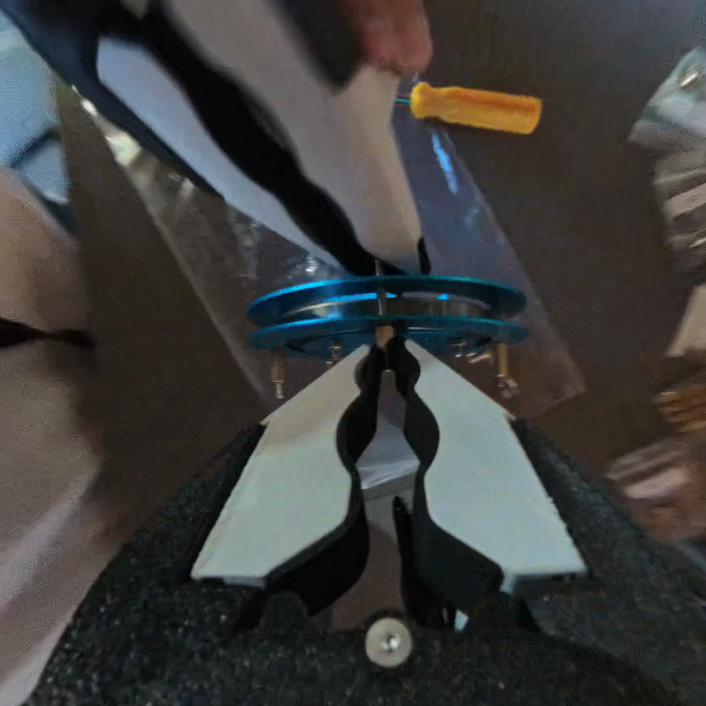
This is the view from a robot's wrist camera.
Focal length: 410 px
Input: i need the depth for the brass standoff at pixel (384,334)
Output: 13.7 cm
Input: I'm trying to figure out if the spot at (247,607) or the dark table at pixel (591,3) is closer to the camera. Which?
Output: the spot at (247,607)
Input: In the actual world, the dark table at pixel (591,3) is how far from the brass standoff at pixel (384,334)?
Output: 24.5 cm
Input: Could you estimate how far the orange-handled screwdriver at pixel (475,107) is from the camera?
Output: 22.7 cm
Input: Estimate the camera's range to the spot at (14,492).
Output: 21.6 cm
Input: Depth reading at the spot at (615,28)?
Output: 22.9 cm
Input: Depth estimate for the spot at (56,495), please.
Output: 23.6 cm
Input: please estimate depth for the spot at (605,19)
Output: 23.0 cm
